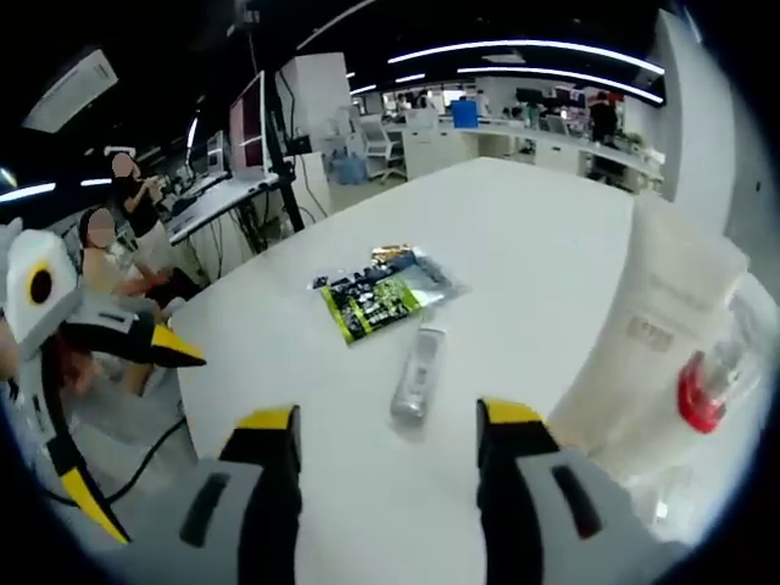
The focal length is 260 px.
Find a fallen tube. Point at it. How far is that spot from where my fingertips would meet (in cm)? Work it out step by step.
Where the fingertips would meet: at (408, 394), depth ≈ 12.8 cm
Fallen tube: at (414, 374), depth ≈ 19.3 cm
Forward = object depth - fingertip depth = 19.3 - 12.8 = 6.5 cm
Right of the fingertips ≈ 1.0 cm
Down from the fingertips ≈ 1.1 cm
Total distance = sqrt(forward^2 + right^2 + down^2) = sqrt(6.5^2 + 1.0^2 + 1.1^2) = 6.7 cm
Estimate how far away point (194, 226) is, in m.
0.38
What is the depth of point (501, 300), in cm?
28.0
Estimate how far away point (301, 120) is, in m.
3.37
